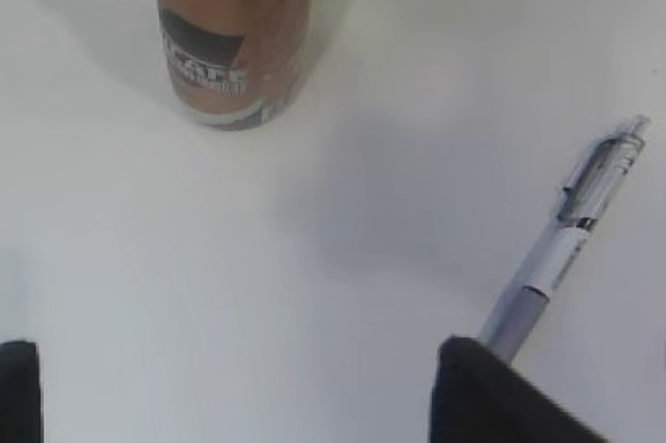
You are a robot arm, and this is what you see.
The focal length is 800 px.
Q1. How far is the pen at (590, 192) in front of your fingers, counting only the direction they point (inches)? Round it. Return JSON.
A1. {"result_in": 8}

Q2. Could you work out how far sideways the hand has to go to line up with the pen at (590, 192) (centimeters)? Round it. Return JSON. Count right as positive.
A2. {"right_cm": 15}

